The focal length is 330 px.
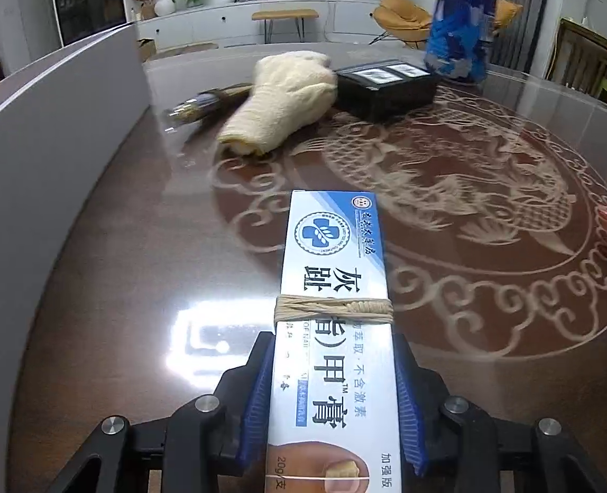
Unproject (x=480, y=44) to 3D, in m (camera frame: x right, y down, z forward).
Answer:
(0.211, -0.253, 0.299)

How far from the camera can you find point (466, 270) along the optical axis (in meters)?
0.16

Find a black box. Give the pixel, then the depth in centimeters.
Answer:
(387, 87), 24.5 centimeters

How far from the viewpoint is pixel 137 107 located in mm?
281

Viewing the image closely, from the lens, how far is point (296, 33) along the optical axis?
222.0 cm

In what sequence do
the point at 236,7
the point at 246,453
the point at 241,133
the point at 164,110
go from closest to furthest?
the point at 246,453, the point at 241,133, the point at 164,110, the point at 236,7

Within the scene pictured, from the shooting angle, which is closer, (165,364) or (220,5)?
(165,364)

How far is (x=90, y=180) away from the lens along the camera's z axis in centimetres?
21.1

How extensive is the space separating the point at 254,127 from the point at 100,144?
0.437 ft

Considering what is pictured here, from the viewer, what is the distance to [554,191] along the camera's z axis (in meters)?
0.21

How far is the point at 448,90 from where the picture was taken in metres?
0.33

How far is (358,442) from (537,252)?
0.529ft

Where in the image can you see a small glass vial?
[204, 105]

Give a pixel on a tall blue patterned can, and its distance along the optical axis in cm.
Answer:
[466,31], 29.2 cm

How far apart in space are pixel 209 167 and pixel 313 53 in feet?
0.56

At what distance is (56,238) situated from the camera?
0.562 ft

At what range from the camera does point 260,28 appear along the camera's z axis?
223.6cm

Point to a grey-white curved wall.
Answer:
(19,148)

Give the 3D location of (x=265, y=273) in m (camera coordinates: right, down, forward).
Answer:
(-0.019, 0.013, 0.159)

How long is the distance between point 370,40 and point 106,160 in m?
2.74

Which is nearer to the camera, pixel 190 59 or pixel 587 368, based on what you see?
pixel 587 368

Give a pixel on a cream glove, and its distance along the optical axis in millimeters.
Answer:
(284,100), 223 millimeters
